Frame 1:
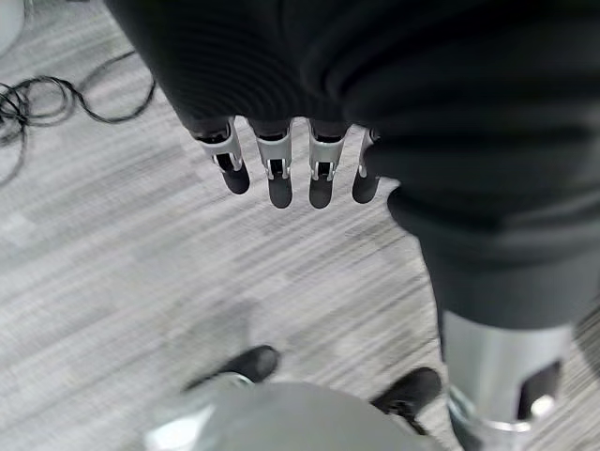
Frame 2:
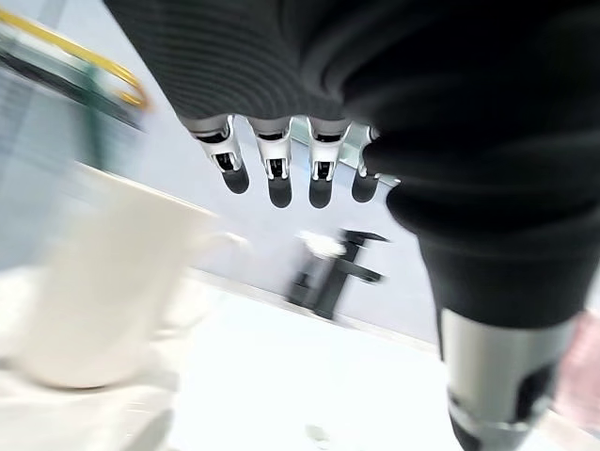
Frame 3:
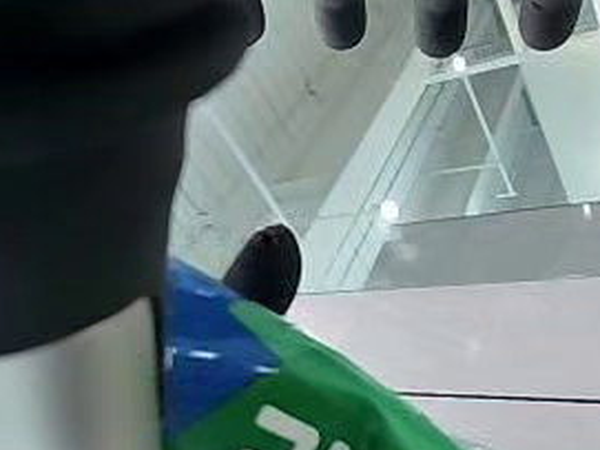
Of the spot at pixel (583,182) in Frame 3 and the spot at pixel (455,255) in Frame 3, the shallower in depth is the spot at pixel (583,182) in Frame 3.
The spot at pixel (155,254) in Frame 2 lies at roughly 19.7 cm from the camera.
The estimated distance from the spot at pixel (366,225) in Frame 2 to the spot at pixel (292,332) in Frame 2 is 30.6 cm.
